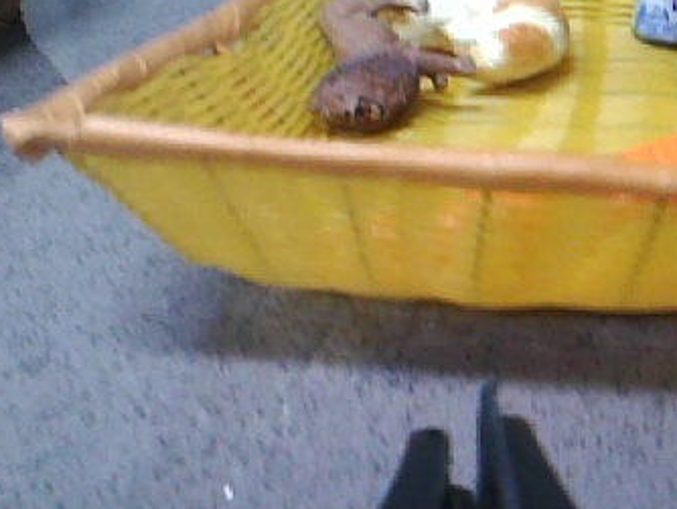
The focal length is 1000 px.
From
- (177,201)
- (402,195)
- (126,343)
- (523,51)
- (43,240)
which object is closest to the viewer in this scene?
(402,195)

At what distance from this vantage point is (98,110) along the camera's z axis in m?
0.320

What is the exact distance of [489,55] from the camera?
470mm

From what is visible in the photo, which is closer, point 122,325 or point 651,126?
point 122,325

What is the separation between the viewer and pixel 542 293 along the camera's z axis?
29.6 cm

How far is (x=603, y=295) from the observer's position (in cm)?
29.0

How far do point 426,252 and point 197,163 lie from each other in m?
0.068

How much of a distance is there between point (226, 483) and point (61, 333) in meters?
0.097

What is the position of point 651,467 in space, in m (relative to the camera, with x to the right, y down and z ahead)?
(0.085, 0.058, 0.266)

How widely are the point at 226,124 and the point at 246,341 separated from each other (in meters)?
0.096

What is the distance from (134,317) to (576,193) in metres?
0.165

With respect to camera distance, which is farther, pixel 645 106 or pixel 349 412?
pixel 645 106

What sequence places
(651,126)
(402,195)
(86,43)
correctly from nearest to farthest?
(402,195), (651,126), (86,43)

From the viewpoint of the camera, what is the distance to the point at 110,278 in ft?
1.219

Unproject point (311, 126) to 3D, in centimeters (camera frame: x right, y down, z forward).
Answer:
(-1.2, -5.5, 43.5)

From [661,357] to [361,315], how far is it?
0.327 feet

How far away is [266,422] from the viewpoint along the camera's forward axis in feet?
0.971

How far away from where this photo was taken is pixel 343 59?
17.98 inches

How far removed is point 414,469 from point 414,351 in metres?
0.219

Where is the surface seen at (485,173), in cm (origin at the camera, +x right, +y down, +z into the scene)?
(3.8, -2.1, 25.4)

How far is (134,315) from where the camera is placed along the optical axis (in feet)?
1.146

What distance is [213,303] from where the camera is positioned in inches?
13.85

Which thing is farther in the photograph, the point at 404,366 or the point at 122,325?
the point at 122,325
